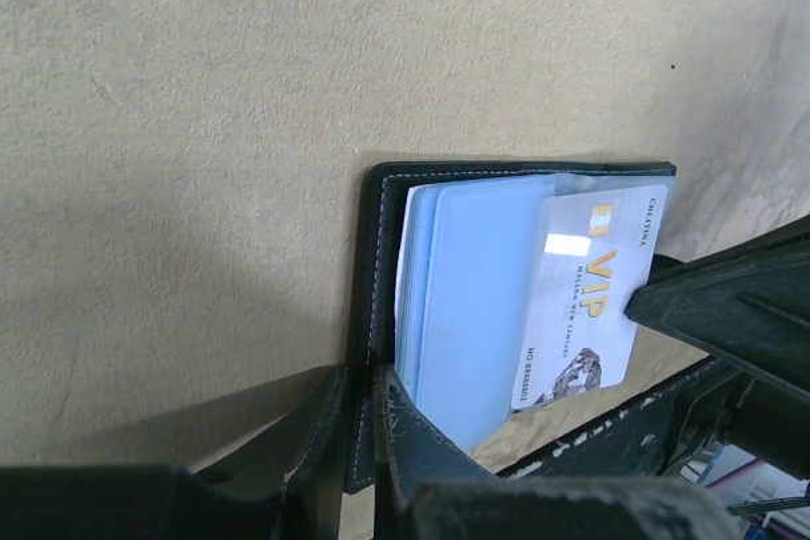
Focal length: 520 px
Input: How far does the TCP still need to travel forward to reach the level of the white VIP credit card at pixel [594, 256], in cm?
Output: Looks like 5.3 centimeters.
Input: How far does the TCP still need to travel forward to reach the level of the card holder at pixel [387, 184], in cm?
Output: Looks like 2.2 centimeters.
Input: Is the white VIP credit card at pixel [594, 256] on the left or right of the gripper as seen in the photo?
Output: Going by the photo, right.
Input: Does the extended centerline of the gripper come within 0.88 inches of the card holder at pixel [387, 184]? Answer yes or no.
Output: No
